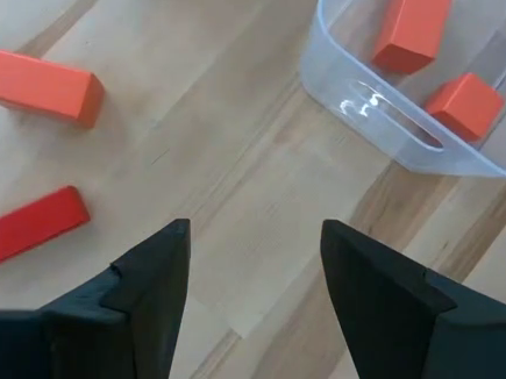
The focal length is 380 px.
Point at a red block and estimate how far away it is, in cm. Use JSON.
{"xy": [12, 234], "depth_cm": 22.5}
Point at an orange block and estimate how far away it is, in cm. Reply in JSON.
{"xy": [30, 84], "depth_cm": 22.0}
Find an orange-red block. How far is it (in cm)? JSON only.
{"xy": [464, 105], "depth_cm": 22.5}
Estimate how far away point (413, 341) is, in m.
0.07
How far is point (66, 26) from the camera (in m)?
0.25
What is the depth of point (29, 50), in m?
0.25
